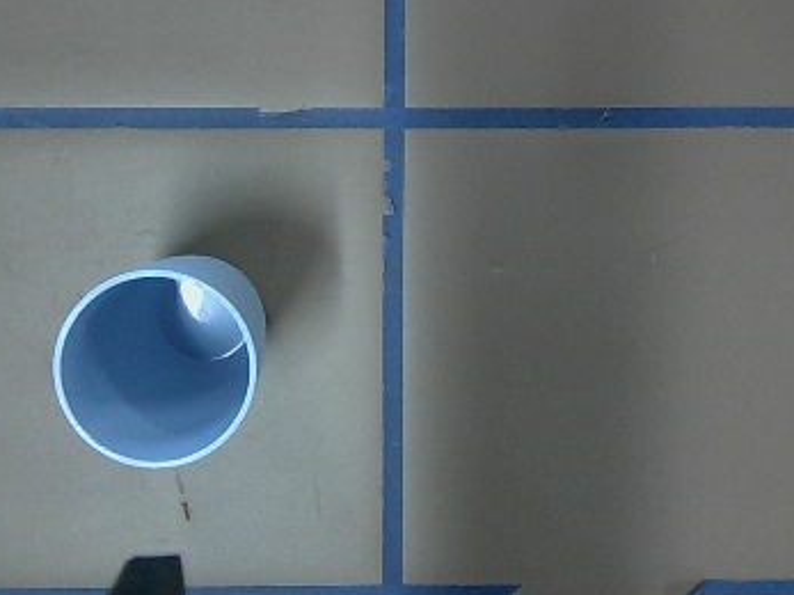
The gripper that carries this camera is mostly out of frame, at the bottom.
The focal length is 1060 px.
[INFO] fingertip-to-cup near 154,365 distance: 367mm
